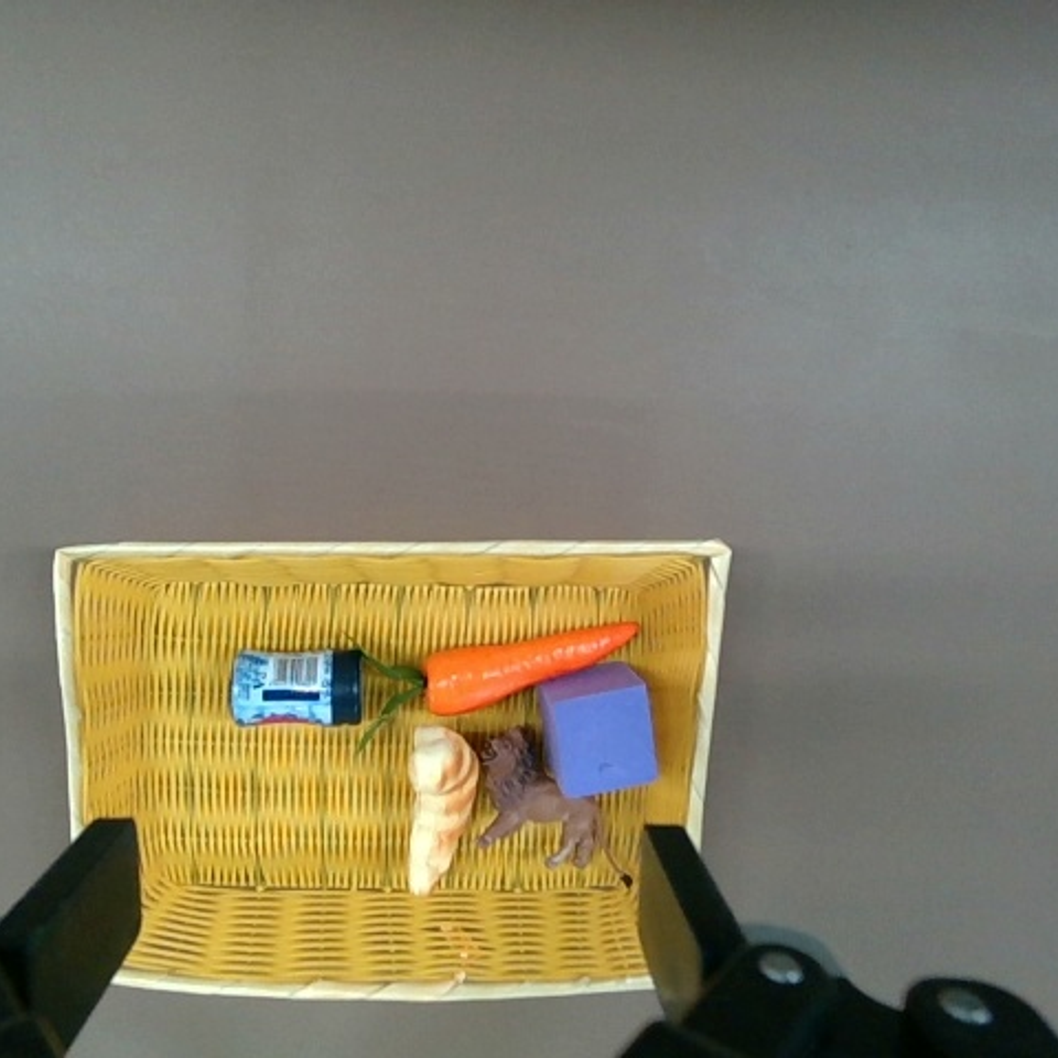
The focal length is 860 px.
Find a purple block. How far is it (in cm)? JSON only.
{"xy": [600, 732], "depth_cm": 50.9}
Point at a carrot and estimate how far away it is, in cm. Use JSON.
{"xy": [527, 664], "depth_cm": 53.6}
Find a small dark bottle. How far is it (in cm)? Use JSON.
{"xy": [294, 686], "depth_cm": 51.5}
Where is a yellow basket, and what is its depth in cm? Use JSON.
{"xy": [98, 664], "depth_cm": 51.5}
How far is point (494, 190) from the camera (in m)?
0.518
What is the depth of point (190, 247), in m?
0.516
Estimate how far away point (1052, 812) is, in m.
0.596
